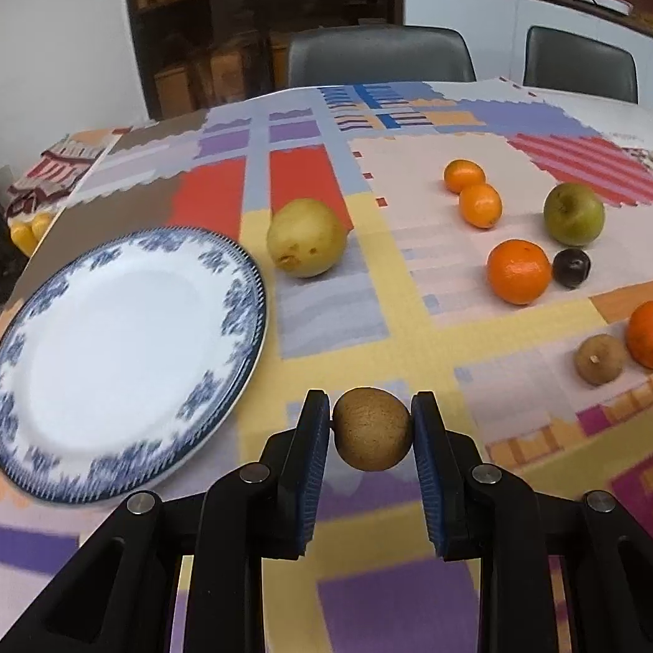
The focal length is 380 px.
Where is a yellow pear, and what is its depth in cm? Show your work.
Position in the image: (306, 245)
Opposite edges: (273, 263), (336, 215)
Apparent span = √((336 − 273)² + (263 − 215)²) = 79 px
Actual span ≈ 4.6 cm
Depth = focal length × actual span ÷ apparent span = 380 × 4.6 ÷ 79 = 22.1 cm
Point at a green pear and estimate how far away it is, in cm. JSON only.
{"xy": [573, 215], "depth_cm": 23.7}
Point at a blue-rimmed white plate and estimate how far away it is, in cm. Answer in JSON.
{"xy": [63, 462], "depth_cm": 13.6}
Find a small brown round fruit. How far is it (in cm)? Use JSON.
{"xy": [371, 429], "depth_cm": 10.6}
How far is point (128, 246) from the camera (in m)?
0.255
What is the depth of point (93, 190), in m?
0.358
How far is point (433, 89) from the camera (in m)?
0.563
